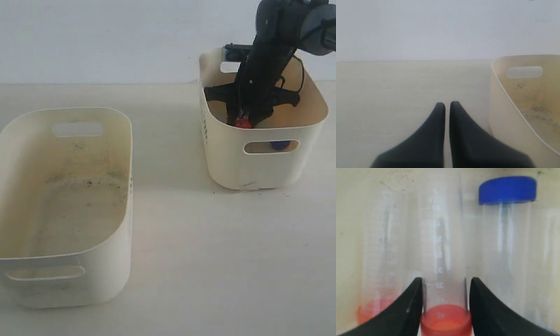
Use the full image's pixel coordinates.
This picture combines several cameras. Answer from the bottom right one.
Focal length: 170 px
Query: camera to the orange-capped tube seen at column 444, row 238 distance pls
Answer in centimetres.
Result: 12.9 cm.
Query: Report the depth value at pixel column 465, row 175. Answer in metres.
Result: 0.127 m.
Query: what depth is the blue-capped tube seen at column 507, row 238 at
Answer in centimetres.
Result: 13.1 cm.
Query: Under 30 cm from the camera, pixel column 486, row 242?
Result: Yes.
